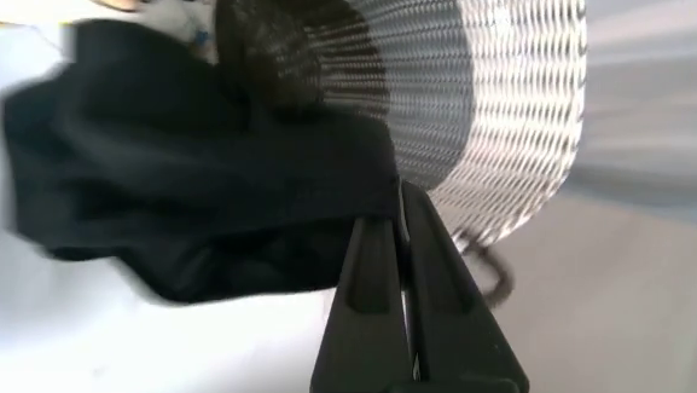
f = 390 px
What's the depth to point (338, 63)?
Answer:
Approx. 24.8 in
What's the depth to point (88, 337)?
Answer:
Approx. 21.8 in
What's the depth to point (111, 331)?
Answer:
Approx. 22.5 in
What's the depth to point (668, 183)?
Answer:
Approx. 41.4 in
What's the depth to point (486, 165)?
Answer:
Approx. 19.9 in
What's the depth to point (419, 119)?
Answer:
Approx. 23.3 in
